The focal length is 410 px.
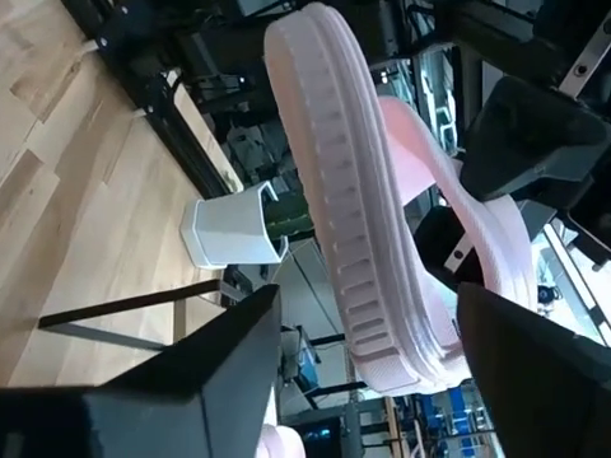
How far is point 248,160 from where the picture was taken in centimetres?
377.4

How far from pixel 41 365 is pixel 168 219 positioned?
30.8cm

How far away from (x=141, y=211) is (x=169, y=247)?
0.244 ft

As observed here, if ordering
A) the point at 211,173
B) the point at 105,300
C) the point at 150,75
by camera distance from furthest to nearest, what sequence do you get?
the point at 211,173, the point at 150,75, the point at 105,300

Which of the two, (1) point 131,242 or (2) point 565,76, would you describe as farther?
(1) point 131,242

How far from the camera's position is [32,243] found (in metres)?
0.41

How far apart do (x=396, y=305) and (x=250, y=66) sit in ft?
1.80

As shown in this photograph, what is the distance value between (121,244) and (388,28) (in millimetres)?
423

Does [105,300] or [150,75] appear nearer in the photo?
[105,300]

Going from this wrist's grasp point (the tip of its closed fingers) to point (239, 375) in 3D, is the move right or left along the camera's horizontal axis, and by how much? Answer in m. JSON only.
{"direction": "left", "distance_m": 0.030}

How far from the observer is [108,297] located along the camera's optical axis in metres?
0.50

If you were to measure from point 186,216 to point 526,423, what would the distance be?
67.9 cm

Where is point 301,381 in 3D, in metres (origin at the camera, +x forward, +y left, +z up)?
(3.618, 0.033, -1.332)

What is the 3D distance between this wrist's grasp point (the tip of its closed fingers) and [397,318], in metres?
0.01

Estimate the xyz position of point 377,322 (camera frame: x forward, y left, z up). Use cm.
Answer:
(11.4, -2.0, -2.6)

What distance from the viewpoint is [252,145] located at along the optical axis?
3732mm

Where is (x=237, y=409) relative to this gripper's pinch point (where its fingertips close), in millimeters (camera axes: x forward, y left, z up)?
(-36, 31, -12)

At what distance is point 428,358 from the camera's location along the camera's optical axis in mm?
116

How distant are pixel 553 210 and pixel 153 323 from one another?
19.67 inches

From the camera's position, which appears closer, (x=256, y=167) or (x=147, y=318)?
(x=147, y=318)

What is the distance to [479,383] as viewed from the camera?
91 millimetres

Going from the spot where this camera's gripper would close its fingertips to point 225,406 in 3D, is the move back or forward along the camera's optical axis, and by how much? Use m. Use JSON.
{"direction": "back", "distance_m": 0.041}

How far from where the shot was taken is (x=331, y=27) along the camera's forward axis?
4.33 inches

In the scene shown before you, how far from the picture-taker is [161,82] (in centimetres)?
66.9

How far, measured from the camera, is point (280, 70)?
4.39 inches

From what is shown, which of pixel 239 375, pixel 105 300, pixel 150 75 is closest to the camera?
pixel 239 375

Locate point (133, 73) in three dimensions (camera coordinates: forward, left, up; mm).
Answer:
(615, 248, 226)
